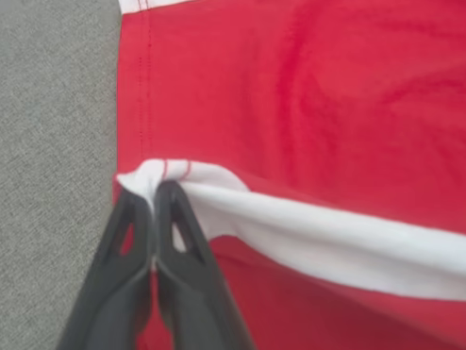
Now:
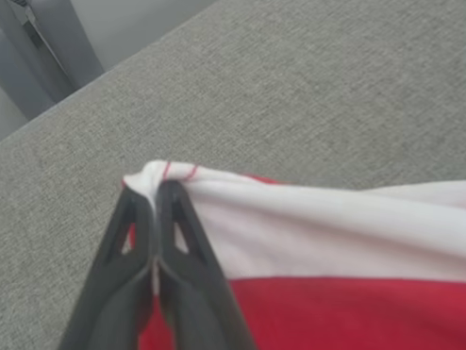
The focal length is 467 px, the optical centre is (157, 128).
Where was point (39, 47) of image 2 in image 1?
out of view
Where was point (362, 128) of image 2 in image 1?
out of view
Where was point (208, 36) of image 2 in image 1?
out of view
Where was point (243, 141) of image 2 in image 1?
out of view
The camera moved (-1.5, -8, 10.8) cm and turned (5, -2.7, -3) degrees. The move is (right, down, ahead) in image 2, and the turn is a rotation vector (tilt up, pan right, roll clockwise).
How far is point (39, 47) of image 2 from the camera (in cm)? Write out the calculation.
Same point in image 1: out of view, so can't triangulate
Depth by eye ≈ 50.5 cm
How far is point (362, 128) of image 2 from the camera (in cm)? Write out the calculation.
Same point in image 1: out of view, so can't triangulate
Depth by eye ≈ 18.5 cm
